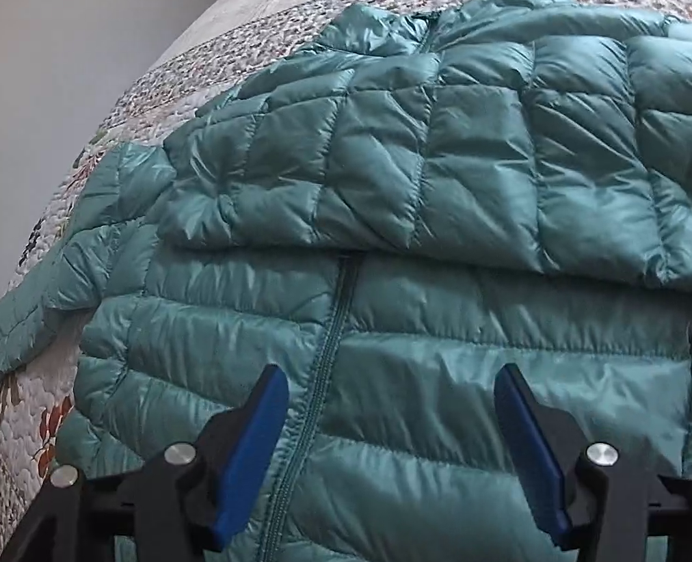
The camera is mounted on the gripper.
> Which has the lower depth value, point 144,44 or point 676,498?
Pretty sure it's point 676,498.
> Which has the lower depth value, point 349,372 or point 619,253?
Pretty sure it's point 619,253.
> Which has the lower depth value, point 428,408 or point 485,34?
Pretty sure it's point 428,408.
